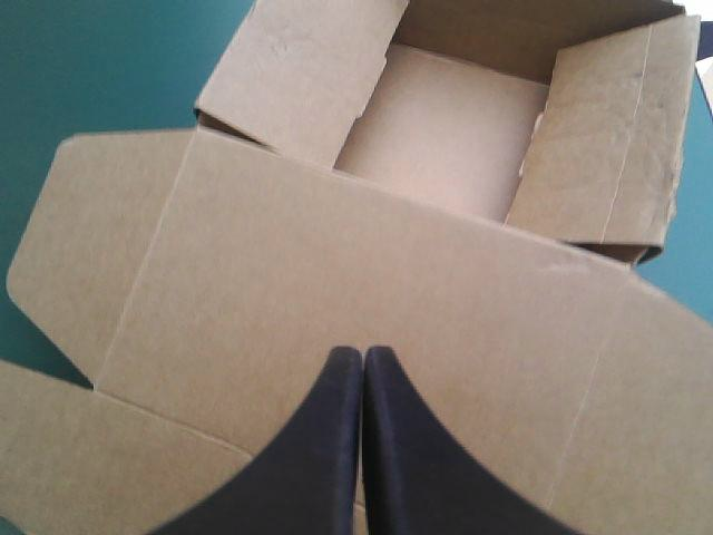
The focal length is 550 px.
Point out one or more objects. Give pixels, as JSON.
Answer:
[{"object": "tray", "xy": [446, 127]}, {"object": "lid panel", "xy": [368, 280]}]

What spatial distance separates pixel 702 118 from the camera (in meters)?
0.435

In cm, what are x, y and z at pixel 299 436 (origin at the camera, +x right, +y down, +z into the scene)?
(-0.8, 2.9, 8.2)

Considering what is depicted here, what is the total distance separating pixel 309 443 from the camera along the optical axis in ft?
0.264

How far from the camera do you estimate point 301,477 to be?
71 millimetres

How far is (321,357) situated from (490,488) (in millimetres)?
160

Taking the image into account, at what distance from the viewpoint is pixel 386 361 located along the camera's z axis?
10.9 centimetres

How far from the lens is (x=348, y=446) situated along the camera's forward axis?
0.081 m

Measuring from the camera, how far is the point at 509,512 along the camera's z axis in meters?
0.064

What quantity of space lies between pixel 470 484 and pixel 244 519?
0.029 m

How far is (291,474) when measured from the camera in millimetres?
72

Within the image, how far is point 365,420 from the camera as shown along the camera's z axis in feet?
0.331

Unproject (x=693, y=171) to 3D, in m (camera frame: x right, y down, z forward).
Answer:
(0.254, -0.053, 0.417)
